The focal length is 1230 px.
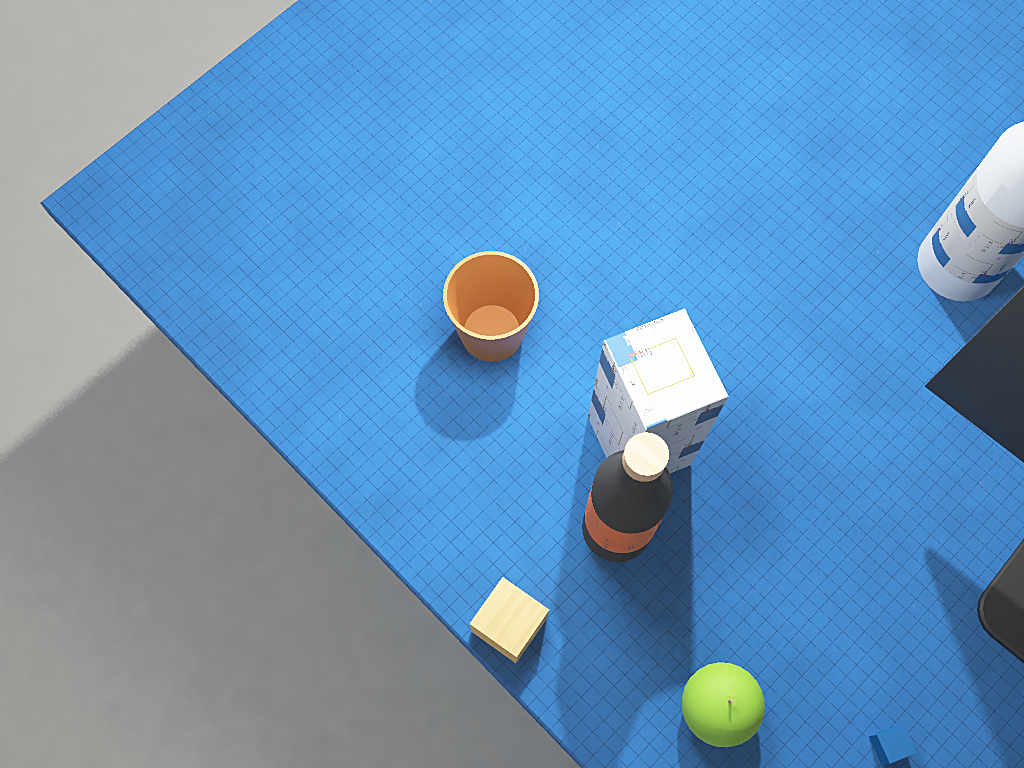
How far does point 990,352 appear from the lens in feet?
2.80

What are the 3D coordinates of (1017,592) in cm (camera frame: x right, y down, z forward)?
(42.1, 17.4, 102.0)

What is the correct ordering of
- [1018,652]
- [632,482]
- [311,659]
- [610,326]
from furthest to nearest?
[311,659] > [610,326] > [1018,652] > [632,482]

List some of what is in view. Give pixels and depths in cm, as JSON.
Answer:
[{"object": "block", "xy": [509, 620], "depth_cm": 97.5}, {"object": "cube", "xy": [892, 744], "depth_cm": 96.7}]

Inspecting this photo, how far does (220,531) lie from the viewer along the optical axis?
1742mm

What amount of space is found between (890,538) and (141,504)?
1111 mm

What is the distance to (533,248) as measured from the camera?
1.13 metres

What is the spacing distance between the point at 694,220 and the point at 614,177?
8.6cm

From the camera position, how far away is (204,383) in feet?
5.95

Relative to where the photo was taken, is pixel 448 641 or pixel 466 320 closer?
pixel 466 320

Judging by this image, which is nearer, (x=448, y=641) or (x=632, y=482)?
(x=632, y=482)

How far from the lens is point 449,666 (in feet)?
5.52

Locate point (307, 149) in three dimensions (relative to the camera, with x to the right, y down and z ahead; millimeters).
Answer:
(-194, -223, 1164)

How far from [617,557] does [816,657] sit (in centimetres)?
18.3

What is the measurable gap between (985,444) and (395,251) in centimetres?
55.3

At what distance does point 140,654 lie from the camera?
66.36 inches

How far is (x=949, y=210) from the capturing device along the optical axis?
1.05m

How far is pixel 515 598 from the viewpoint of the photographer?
981 millimetres
